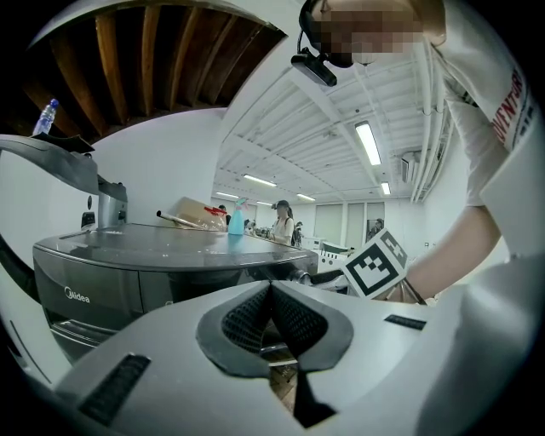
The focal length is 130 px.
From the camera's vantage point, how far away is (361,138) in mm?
1425

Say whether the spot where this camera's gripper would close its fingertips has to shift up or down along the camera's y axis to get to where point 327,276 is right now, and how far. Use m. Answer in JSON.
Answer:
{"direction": "down", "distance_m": 0.075}

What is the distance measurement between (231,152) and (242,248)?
10.682ft

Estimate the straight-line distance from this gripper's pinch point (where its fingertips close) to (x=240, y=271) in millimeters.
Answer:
96

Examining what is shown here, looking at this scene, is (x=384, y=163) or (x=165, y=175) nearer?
(x=165, y=175)

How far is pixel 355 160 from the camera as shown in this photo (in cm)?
257.6

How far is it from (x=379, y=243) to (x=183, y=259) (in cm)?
26.8

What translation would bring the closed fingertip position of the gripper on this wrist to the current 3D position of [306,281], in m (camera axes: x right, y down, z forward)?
(0.072, 0.088, 0.157)

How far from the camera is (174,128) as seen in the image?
1.127 m

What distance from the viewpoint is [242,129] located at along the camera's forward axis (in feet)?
6.934

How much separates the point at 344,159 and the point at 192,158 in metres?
3.095

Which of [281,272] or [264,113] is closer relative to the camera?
[281,272]

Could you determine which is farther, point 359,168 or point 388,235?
point 359,168

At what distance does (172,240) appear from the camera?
0.276m

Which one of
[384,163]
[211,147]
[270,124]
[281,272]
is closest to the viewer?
[281,272]

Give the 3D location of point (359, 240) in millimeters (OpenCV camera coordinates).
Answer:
(3088, 766, 3905)

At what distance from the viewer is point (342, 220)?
427.0cm

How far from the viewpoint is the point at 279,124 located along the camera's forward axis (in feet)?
6.180

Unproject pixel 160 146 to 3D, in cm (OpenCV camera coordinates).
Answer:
(-123.7, -80.9, 107.5)

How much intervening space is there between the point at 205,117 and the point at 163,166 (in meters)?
0.875

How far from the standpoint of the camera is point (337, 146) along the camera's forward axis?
2233mm

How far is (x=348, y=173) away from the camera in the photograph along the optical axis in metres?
3.252

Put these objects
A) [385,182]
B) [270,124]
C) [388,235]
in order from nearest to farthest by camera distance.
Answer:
1. [388,235]
2. [270,124]
3. [385,182]

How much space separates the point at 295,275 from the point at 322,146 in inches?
111.50

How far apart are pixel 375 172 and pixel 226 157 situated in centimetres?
405.4

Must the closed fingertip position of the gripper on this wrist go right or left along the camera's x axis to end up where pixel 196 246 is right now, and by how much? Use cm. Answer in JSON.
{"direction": "left", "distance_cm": 17.5}

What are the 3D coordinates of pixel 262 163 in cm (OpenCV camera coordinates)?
(-21.3, -152.6, 337.1)
